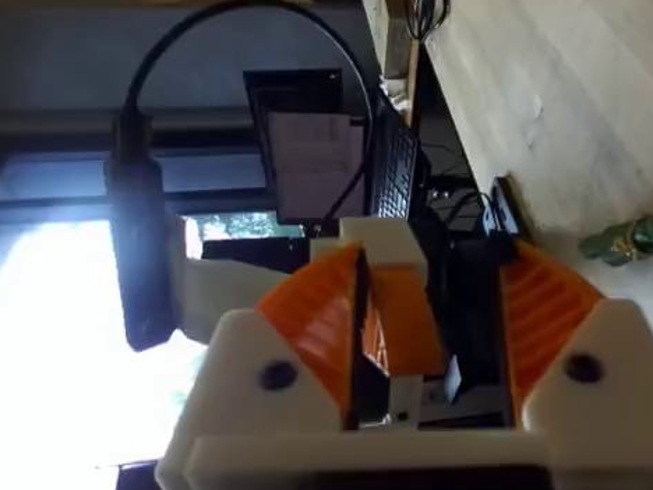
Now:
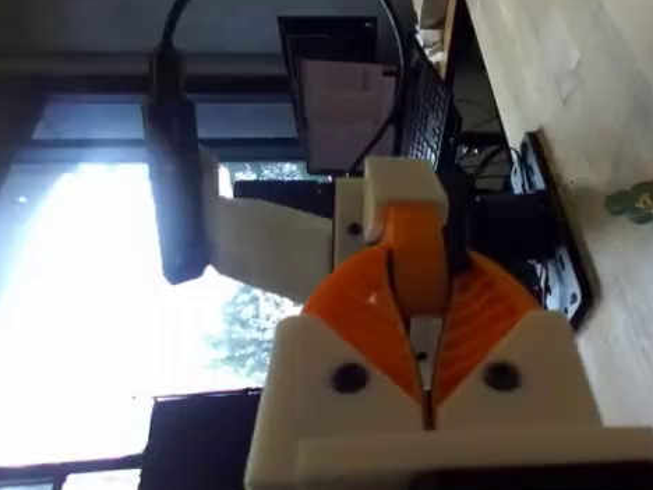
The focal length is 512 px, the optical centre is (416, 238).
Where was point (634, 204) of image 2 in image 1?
[608, 248]
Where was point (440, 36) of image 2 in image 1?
[404, 86]
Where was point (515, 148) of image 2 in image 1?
[485, 193]
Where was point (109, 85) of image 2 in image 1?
[71, 143]
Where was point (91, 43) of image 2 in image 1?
[52, 103]
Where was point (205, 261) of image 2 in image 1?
[173, 326]
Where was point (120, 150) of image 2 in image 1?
[83, 208]
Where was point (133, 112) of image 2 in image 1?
[96, 169]
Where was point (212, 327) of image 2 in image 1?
[181, 384]
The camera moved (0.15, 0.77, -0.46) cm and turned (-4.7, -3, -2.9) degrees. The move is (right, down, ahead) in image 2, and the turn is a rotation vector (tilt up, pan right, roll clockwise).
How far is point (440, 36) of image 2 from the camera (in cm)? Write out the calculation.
In image 1: (404, 86)
Lens distortion: small
Without the rotation = (404, 86) rotated by (4.7, 3, 2.9) degrees = (440, 39)
Parallax in y = 39 - 36 = 3 px, too small to triangulate
Depth by eye: about 162.6 cm
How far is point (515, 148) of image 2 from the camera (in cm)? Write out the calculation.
In image 1: (485, 193)
Lens distortion: small
Without the rotation = (485, 193) rotated by (4.7, 3, 2.9) degrees = (517, 154)
Parallax in y = 154 - 148 = 6 px, too small to triangulate
Depth by eye: about 58.2 cm
